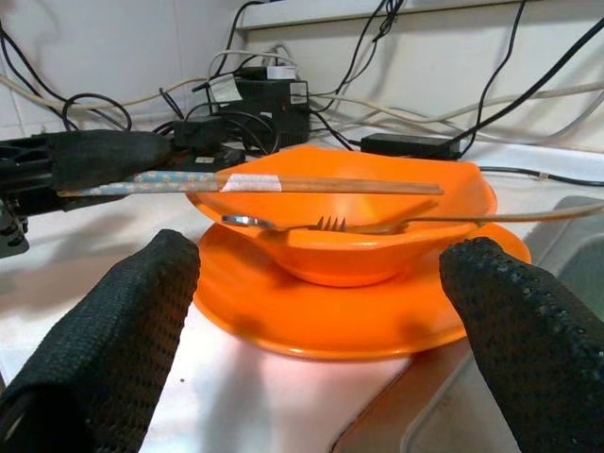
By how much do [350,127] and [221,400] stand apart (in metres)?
0.560

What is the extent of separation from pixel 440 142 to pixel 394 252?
0.385 m

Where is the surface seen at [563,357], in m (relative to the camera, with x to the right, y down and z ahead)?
(0.042, 0.022, 0.060)

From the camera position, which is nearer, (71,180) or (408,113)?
(71,180)

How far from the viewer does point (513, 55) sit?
466 mm

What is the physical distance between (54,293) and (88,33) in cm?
50.6

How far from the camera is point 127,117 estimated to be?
24.22 inches

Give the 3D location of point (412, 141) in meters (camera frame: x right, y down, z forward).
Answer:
(0.154, -0.116, 0.535)

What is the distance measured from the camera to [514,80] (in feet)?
1.554

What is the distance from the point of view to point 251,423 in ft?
0.514

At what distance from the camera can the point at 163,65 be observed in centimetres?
68.1

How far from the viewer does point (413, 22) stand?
545 millimetres

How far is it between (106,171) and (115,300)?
0.418 ft

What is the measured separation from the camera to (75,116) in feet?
1.929

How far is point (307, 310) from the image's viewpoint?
21.2 cm

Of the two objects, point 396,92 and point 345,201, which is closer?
point 345,201
